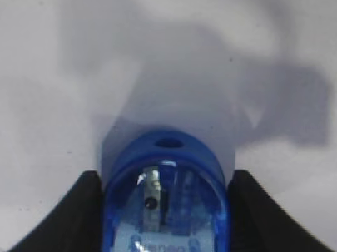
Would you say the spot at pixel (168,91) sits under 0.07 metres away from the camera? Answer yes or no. no
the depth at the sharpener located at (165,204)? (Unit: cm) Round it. The camera is 12 centimetres from the sharpener located at (165,204).
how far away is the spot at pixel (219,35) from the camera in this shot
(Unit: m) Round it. Somewhere near 0.11 metres.
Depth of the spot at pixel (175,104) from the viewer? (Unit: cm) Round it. Approximately 12 centimetres.
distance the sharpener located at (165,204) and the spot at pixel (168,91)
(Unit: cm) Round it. Looks like 3 centimetres.
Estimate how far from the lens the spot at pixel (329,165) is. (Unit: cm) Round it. Estimated at 13 centimetres.
